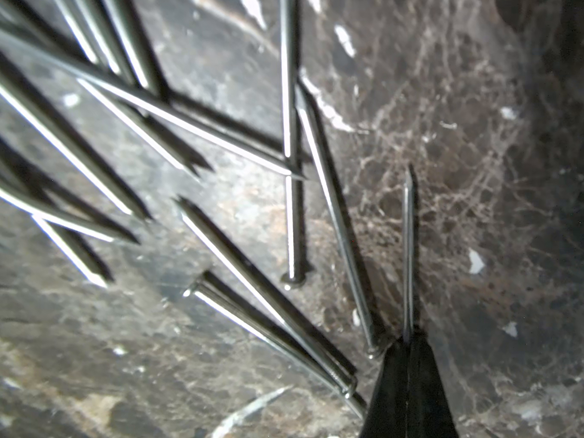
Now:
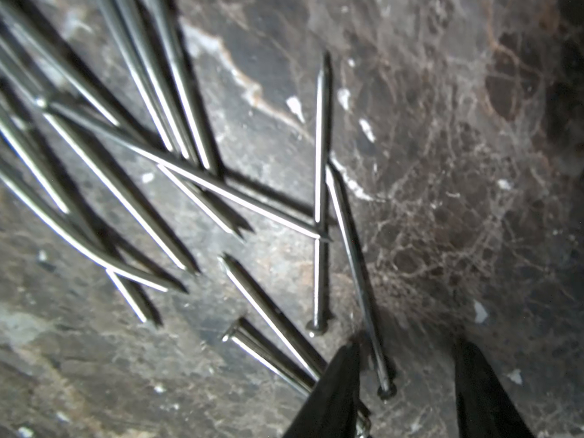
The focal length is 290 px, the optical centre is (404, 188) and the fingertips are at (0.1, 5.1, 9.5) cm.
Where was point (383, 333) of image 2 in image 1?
[369, 285]
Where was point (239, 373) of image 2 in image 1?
[209, 332]
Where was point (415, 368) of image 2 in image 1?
[404, 322]
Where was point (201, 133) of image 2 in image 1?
[133, 40]
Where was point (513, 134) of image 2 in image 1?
[522, 49]
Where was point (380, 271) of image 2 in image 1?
[364, 216]
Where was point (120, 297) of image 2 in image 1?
[58, 249]
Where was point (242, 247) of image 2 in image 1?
[199, 188]
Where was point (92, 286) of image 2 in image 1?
[20, 236]
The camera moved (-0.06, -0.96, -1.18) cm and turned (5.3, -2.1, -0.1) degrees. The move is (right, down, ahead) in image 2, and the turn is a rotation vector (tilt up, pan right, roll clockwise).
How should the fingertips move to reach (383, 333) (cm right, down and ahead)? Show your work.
In image 1: (369, 285)
Lens distortion: small, but non-square pixels can throw off triangulation
Depth by eye ~ 9.6 cm
Right of the camera ~ -0.7 cm
Down from the camera ~ 4.5 cm
From the fingertips = (right, down, depth) - fingertips = (-0.7, 4.5, 9.6) - (0.1, 5.1, 9.5) = (-0.8, -0.6, 0.1) cm
Between the fingers? yes
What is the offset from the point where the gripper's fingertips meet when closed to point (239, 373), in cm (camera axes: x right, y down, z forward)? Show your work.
In image 1: (209, 332)
Lens distortion: small
With the camera's turn undone = (209, 332) rotated by (-5.3, 2.1, 0.1) degrees = (214, 363)
Shift in x = 214 - 239 = -25 px
Pixels from centre = 214 - 404 = -190 px
Depth = (focal length * move right - pixels from centre * move ahead) / shift = (290 * (-0.06) - (-190) * (-1.18)) / (-25) = (-17.4 - 224.2) / (-25) = -241.6 / (-25) = 9.7 cm
Right of the camera ~ -5.5 cm
Down from the camera ~ 5.8 cm
From the fingertips = (right, down, depth) - fingertips = (-5.5, 5.8, 9.7) - (0.1, 5.1, 9.5) = (-5.6, 0.7, 0.2) cm
Between the fingers? no
